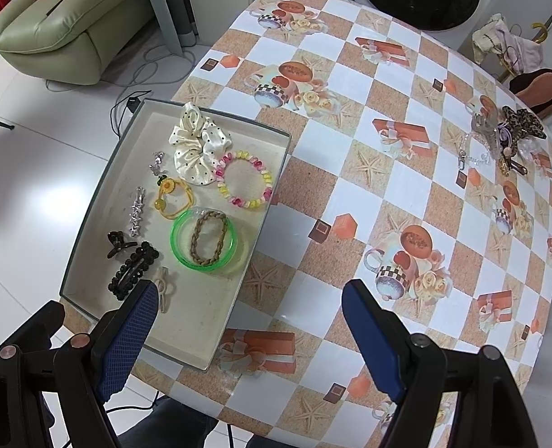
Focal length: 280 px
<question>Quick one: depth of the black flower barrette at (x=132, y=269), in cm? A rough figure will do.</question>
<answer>Around 30 cm.</answer>
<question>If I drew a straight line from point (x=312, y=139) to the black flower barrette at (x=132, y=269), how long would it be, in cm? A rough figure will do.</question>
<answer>Around 28 cm.</answer>
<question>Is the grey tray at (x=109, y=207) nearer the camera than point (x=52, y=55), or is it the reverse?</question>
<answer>The grey tray at (x=109, y=207).</answer>
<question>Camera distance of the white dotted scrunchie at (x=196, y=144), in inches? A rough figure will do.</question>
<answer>Around 13 in.</answer>
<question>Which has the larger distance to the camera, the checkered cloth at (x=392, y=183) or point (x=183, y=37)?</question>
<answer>Point (x=183, y=37).</answer>
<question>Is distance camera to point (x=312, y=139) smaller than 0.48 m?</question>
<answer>Yes.</answer>
